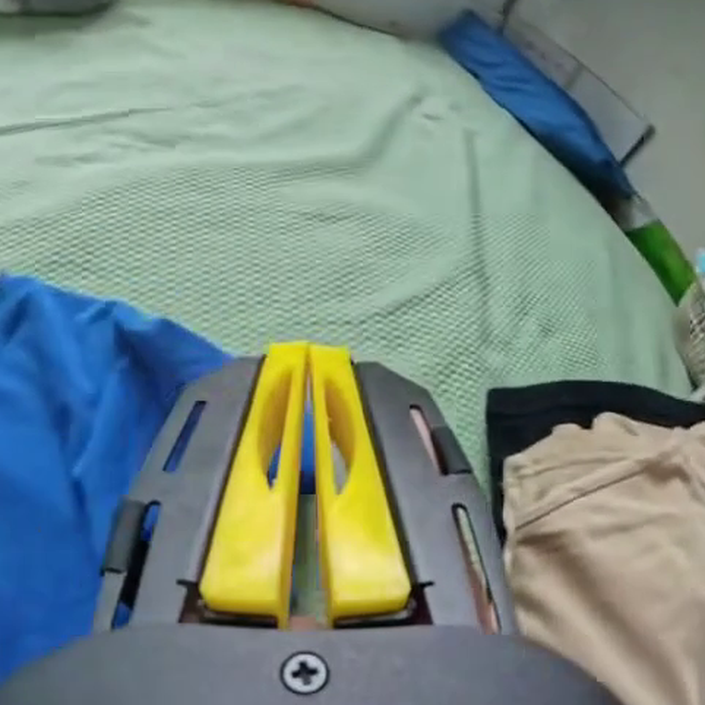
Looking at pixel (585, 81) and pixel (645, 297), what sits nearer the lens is pixel (645, 297).
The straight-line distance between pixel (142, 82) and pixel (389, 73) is 450 millimetres.
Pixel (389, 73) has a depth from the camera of 655 millimetres.
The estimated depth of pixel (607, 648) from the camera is 130 millimetres.
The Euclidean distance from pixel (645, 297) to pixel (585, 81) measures 680 millimetres.
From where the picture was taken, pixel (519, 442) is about 238 millimetres away.
